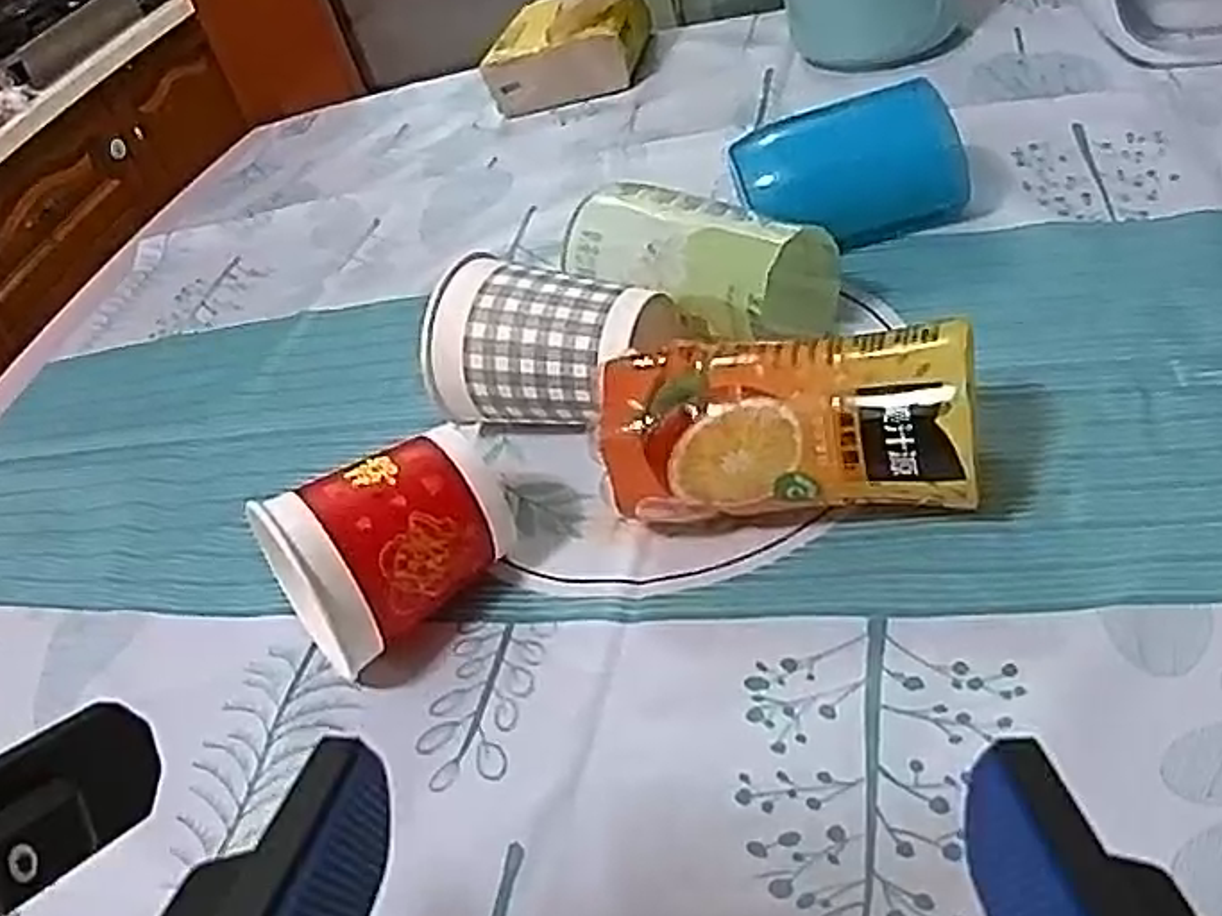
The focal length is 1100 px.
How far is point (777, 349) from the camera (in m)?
0.357
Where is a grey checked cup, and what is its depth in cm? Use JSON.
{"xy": [537, 347], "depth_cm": 41.3}
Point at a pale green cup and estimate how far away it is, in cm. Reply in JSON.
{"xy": [711, 256], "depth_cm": 42.8}
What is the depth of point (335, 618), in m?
0.342
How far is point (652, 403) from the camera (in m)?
0.357
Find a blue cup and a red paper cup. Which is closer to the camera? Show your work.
Blue cup: pixel (848, 161), depth ≈ 47.8 cm
Red paper cup: pixel (387, 551), depth ≈ 35.4 cm
Compare the depths: 35.4 < 47.8
Answer: red paper cup
